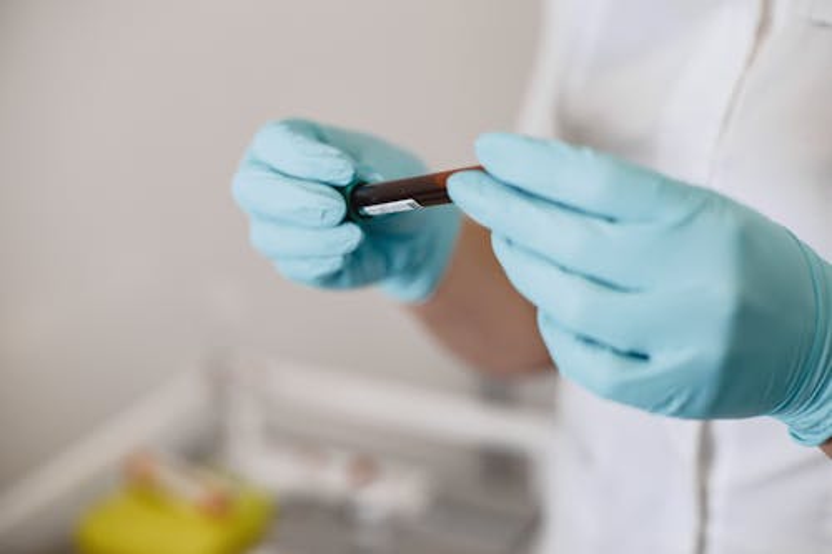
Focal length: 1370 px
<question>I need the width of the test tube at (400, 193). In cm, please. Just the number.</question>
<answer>1.3</answer>
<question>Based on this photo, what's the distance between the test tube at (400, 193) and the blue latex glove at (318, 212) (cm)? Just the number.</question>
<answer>6.3</answer>
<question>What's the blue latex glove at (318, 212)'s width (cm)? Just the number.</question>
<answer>10.9</answer>
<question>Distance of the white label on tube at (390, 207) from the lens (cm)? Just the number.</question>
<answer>58.3</answer>
